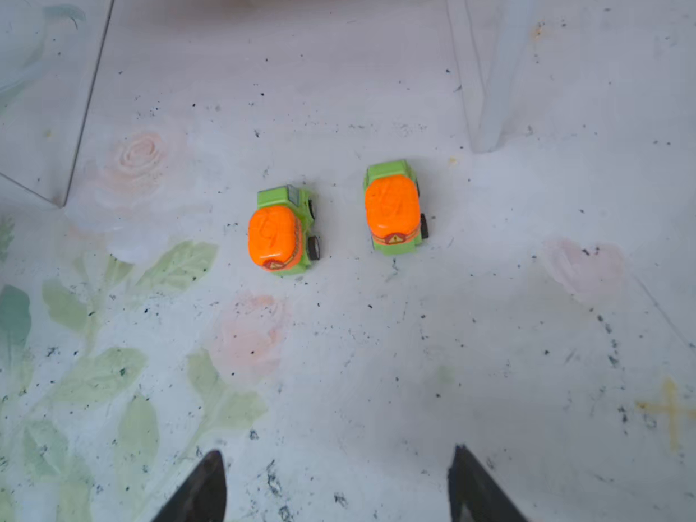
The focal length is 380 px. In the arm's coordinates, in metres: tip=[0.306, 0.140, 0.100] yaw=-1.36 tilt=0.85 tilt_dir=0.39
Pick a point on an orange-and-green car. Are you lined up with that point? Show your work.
Orange-and-green car: pixel (397, 227)
Where the gripper would land, going straight down: (372, 440)
Offset right in the image ≈ 0.019 m
Offset up in the image ≈ 0.086 m
Image right, in the arm's axes = (cos(yaw), sin(yaw)) = (cos(-1.36), sin(-1.36)) = (0.209, -0.978)
Image up, in the arm's axes = (-sin(yaw), cos(yaw)) = (0.978, 0.209)
Move = offset right × image right + offset up × image up = 0.019 × (0.209, -0.978) + 0.086 × (0.978, 0.209) = (0.088, -0.001) m
Goal = tip + move = (0.306, 0.140) + (0.088, -0.001) = (0.394, 0.139) m
Distance to move = √(0.088² + (-0.001)²) = 0.088 m
Lined up (within 0.02 m)? 0.088 ≥ 0.02, so no
